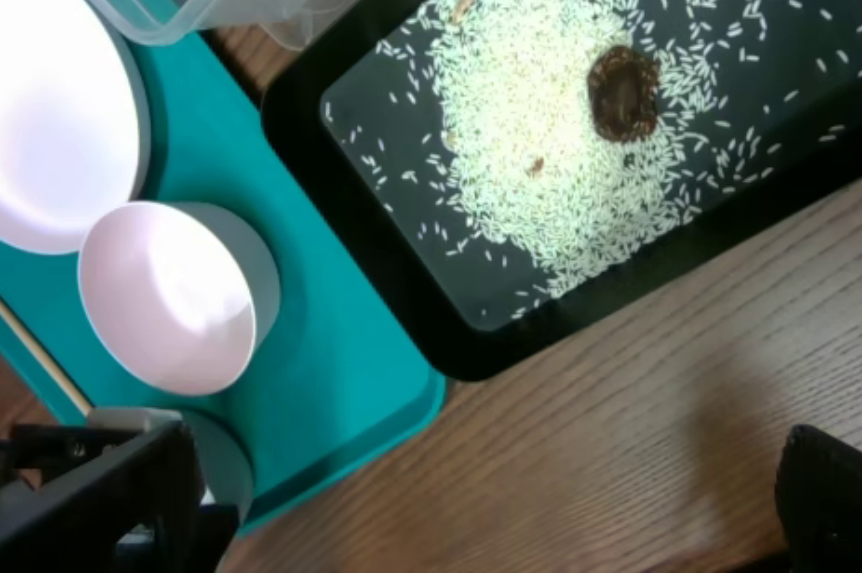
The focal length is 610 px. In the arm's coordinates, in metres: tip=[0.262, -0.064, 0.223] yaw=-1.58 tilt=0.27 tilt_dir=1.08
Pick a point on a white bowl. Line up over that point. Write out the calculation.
White bowl: at (179, 281)
Where the gripper would land: (595, 173)
Gap right in the picture ≈ -0.259 m
Gap up in the picture ≈ -0.083 m
Picture right, in the arm's axes = (cos(yaw), sin(yaw)) = (cos(-1.58), sin(-1.58)) = (-0.009, -1.000)
Picture up, in the arm's axes = (-sin(yaw), cos(yaw)) = (1.000, -0.009)
Move = gap right · picture right + gap up · picture up = -0.259 · (-0.009, -1.000) + (-0.083) · (1.000, -0.009) = (-0.081, 0.260) m
Goal = tip + move = (0.262, -0.064) + (-0.081, 0.260) = (0.181, 0.196) m
Distance to move = √((-0.081)² + 0.260²) = 0.272 m
Lined up before the move (within 0.02 m)? 0.272 ≥ 0.02, so no
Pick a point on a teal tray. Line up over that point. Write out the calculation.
Teal tray: at (339, 389)
Where the gripper would land: (595, 173)
Gap right in the picture ≈ -0.156 m
Gap up in the picture ≈ -0.151 m
Picture right, in the arm's axes = (cos(yaw), sin(yaw)) = (cos(-1.58), sin(-1.58)) = (-0.009, -1.000)
Picture up, in the arm's axes = (-sin(yaw), cos(yaw)) = (1.000, -0.009)
Move = gap right · picture right + gap up · picture up = -0.156 · (-0.009, -1.000) + (-0.151) · (1.000, -0.009) = (-0.150, 0.157) m
Goal = tip + move = (0.262, -0.064) + (-0.150, 0.157) = (0.112, 0.093) m
Distance to move = √((-0.150)² + 0.157²) = 0.217 m
Lined up before the move (within 0.02 m)? 0.217 ≥ 0.02, so no
